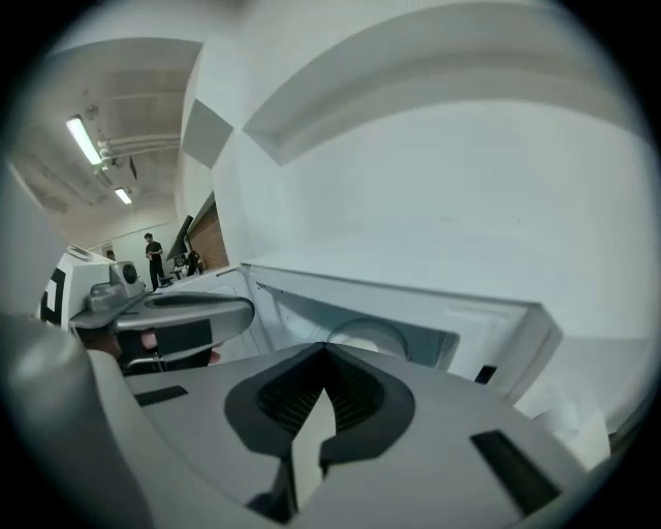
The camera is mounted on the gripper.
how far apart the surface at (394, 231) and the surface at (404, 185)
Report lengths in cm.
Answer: 12.4 centimetres
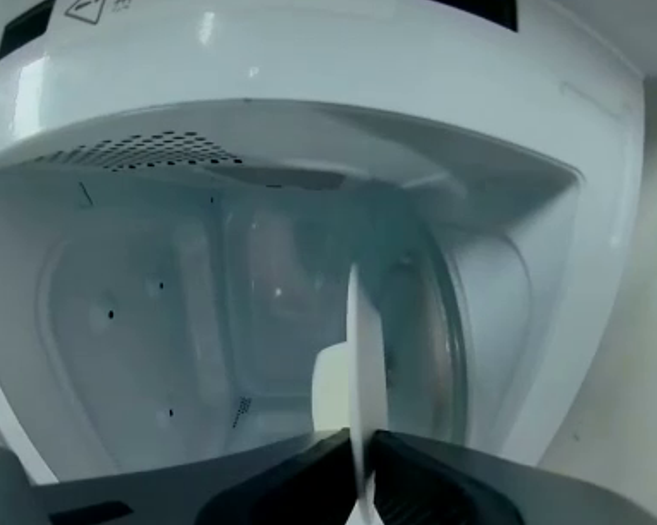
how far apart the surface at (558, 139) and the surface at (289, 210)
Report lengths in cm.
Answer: 25.4 centimetres
